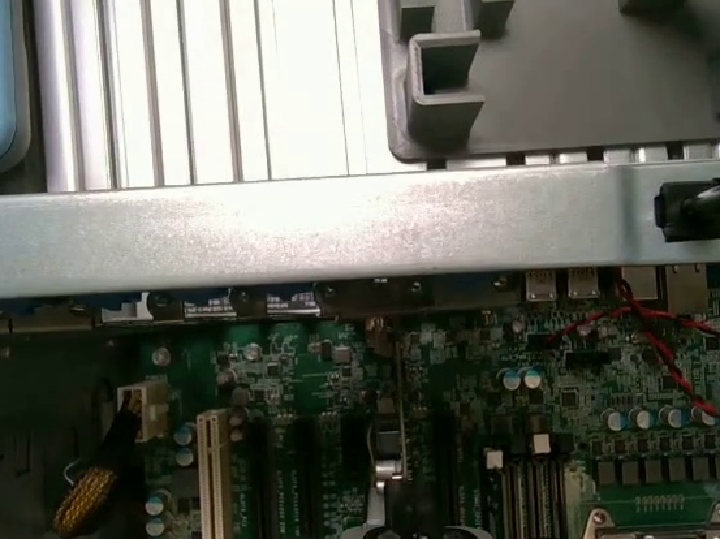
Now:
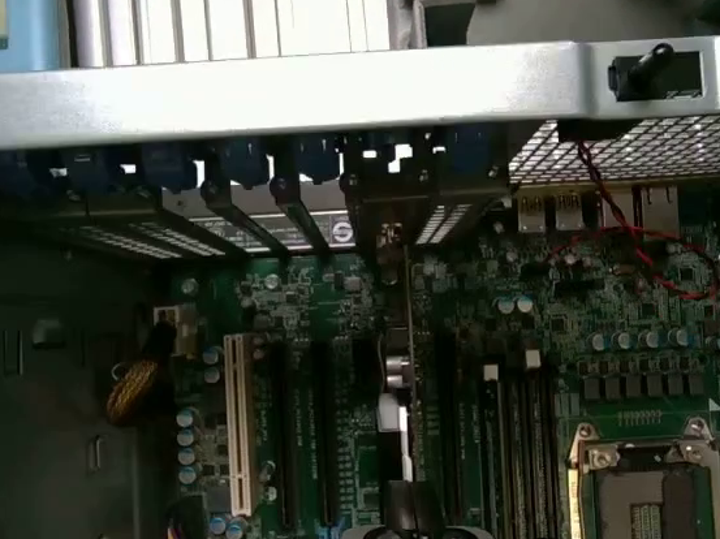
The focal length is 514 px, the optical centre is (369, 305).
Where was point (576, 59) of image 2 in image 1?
[613, 187]
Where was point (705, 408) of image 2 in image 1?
out of view
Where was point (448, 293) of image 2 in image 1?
[447, 364]
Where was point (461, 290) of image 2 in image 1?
[462, 360]
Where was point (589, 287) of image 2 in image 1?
[604, 358]
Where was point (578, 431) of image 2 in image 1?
[591, 518]
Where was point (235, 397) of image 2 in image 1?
[209, 483]
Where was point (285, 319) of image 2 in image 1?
[267, 393]
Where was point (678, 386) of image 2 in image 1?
[704, 468]
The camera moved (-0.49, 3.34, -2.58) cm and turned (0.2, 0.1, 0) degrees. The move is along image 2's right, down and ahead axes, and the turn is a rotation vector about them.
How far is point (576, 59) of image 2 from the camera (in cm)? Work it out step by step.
In image 1: (613, 187)
Lens distortion: small
Without the rotation = (613, 187) rotated by (-0.2, -0.1, 0) degrees = (612, 189)
Parallax in y = 189 − 59 = 130 px
Pixels from centre = 189 − 305 = -116 px
Depth = (focal length × move down − pixels from centre × move ahead) / parallax = (514 × 3.34 − (-116) × (-2.58)) / 130 = (1716.76 − 299.28) / 130 = 1417.48 / 130 = 10.9 cm
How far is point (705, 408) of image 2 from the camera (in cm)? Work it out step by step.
In image 1: out of view, so can't triangulate
Estimated depth ≈ 25.4 cm
